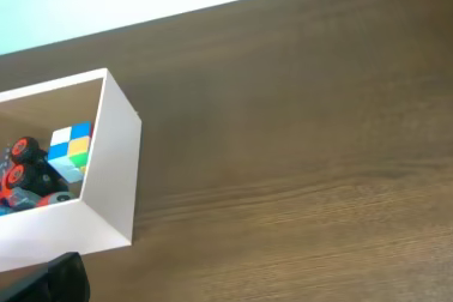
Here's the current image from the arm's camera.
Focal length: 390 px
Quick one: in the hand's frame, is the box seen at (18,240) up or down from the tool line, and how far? Move 18.8 centimeters down.
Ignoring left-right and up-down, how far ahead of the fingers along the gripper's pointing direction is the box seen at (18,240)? Close to 23.2 centimeters.
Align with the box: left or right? Left, no doubt.
